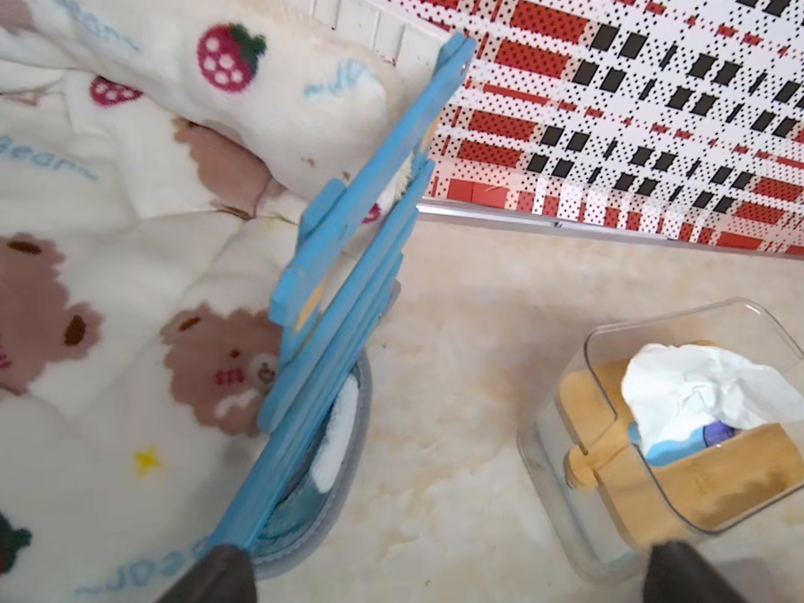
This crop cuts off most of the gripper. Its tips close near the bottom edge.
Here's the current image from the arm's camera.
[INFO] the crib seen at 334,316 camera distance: 9.0 inches
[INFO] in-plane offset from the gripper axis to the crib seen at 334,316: left 1.9 inches, down 1.2 inches
